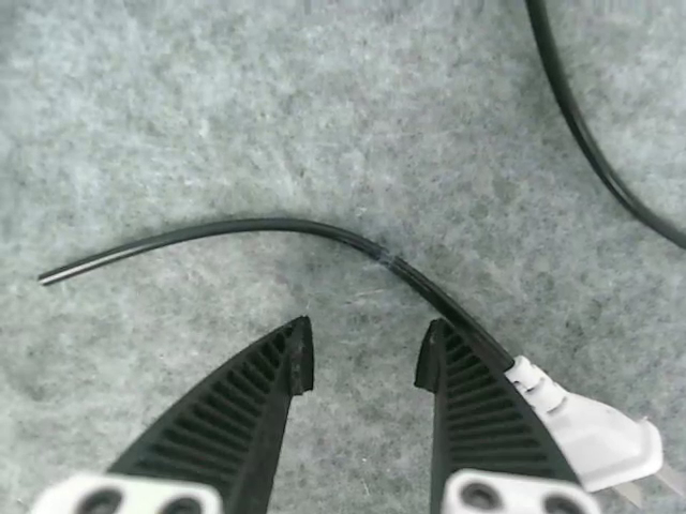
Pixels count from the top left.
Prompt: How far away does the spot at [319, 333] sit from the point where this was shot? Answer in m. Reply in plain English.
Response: From the viewpoint of this photo, the spot at [319, 333] is 0.129 meters away.

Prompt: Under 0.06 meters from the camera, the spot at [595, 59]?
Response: no

